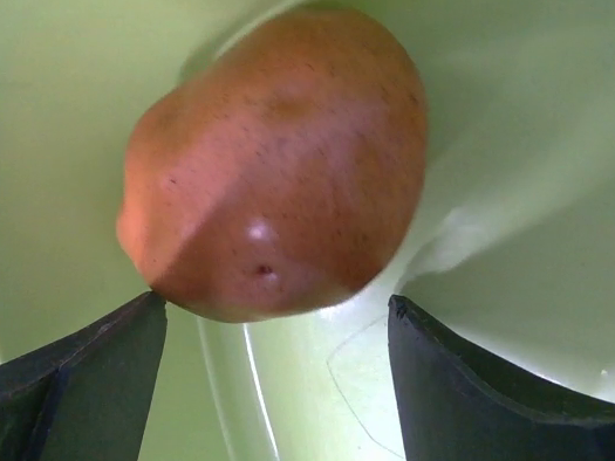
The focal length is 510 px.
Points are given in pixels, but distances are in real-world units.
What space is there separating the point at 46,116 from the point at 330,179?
2.80 inches

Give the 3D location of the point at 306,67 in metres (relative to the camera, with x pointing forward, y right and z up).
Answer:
(0.103, 0.000, 0.033)

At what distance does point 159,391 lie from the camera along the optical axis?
16.7cm

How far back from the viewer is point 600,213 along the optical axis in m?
0.118

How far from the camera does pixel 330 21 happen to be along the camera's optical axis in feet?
0.356

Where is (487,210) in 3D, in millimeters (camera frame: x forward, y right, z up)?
(131, 46, 5)

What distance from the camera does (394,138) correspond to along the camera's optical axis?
106 mm

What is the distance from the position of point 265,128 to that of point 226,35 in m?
0.040

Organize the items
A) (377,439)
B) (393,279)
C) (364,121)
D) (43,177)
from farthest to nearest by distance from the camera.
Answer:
(377,439), (393,279), (43,177), (364,121)

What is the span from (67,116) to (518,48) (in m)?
0.107

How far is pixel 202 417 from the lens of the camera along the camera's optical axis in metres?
0.179

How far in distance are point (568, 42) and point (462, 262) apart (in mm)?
58

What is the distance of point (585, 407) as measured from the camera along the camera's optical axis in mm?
69

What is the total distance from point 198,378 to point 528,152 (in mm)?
127

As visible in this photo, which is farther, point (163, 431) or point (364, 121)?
point (163, 431)

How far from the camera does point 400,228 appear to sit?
0.380ft

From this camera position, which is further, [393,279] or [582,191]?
[393,279]

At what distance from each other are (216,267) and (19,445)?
5.1 centimetres

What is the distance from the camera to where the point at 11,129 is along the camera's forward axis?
0.116m

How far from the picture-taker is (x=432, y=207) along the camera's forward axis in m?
0.138

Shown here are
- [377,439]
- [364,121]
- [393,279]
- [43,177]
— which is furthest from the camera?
[377,439]

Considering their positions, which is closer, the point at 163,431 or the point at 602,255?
the point at 602,255

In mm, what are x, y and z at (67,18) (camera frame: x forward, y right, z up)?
(104, -50, 44)
